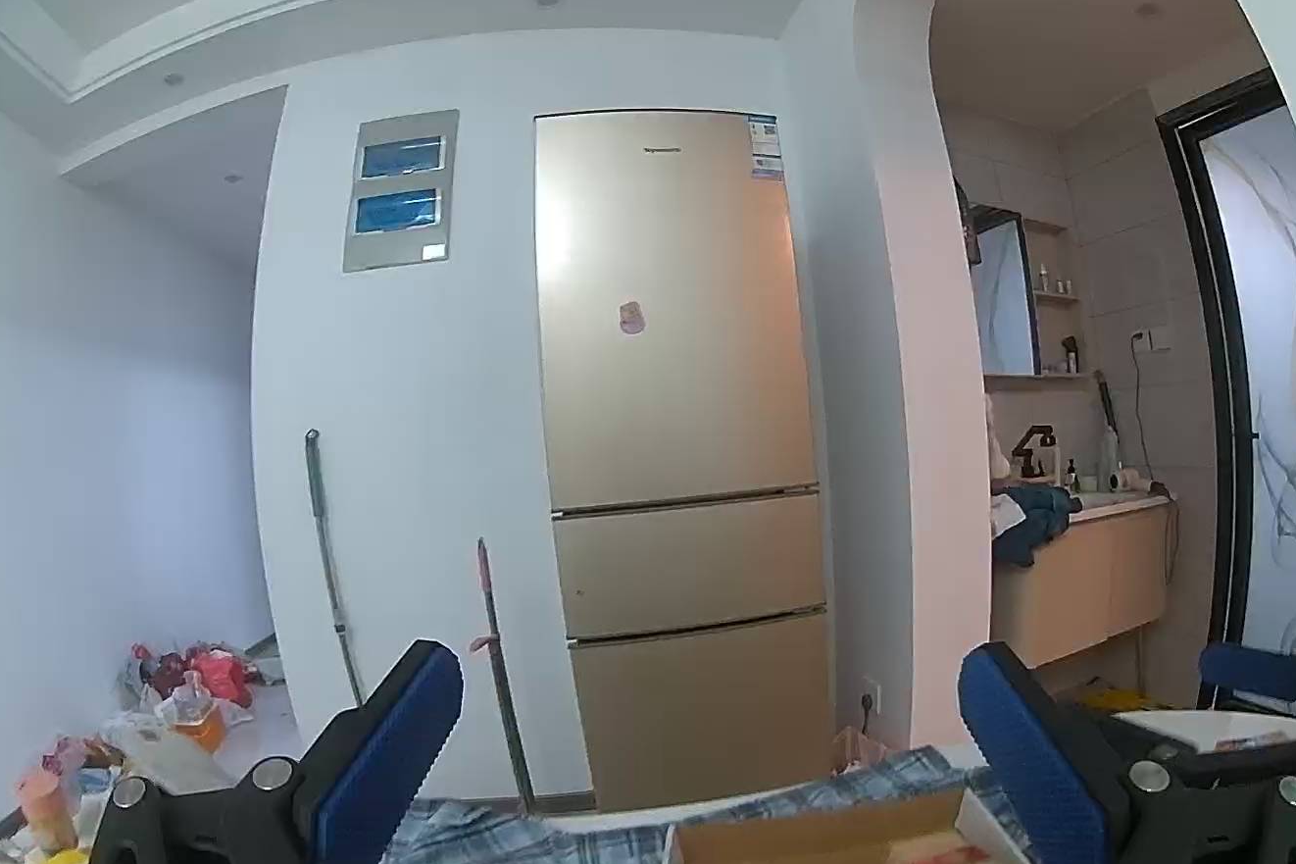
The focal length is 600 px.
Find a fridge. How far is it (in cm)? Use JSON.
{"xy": [675, 390], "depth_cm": 111.4}
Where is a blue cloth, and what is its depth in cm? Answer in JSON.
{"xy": [1046, 505], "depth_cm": 134.8}
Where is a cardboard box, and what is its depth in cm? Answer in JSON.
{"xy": [828, 855], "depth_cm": 39.2}
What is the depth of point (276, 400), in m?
1.373
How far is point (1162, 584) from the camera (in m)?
1.514
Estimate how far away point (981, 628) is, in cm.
136.1
